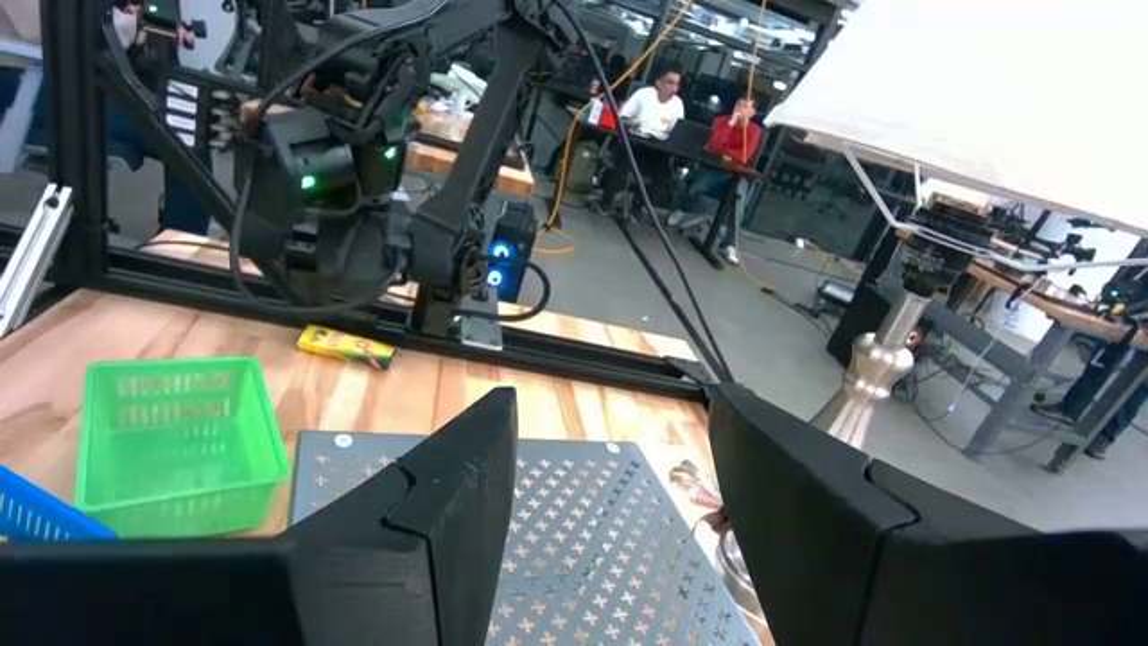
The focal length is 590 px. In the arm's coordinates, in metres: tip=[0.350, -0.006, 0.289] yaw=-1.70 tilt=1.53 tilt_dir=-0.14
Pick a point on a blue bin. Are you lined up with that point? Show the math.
Blue bin: at (42, 519)
Going straight down, the gripper lands: below the picture
Error right in the picture ≈ -0.244 m
Error up in the picture ≈ 0.151 m
Picture right, in the arm's axes = (cos(yaw), sin(yaw)) = (cos(-1.70), sin(-1.70)) = (-0.129, -0.992)
Picture up, in the arm's axes = (-sin(yaw), cos(yaw)) = (0.992, -0.129)
Move = error right × picture right + error up × picture up = -0.244 × (-0.129, -0.992) + 0.151 × (0.992, -0.129) = (0.181, 0.223) m
New position = tip + move = (0.350, -0.006) + (0.181, 0.223) = (0.531, 0.217) m
Distance to move = √(0.181² + 0.223²) = 0.287 m
Lined up (within 0.02 m)? 0.287 ≥ 0.02, so no
